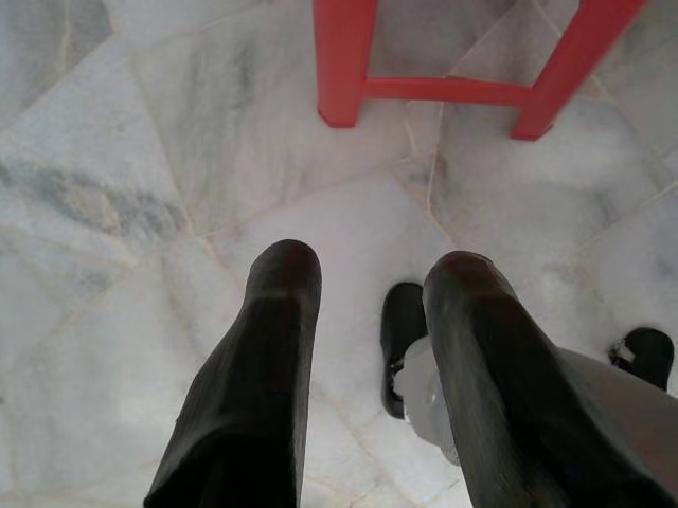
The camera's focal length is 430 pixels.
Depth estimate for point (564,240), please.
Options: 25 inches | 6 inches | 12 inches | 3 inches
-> 25 inches
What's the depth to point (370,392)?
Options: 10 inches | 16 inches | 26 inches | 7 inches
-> 26 inches
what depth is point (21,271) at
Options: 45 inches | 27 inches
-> 27 inches
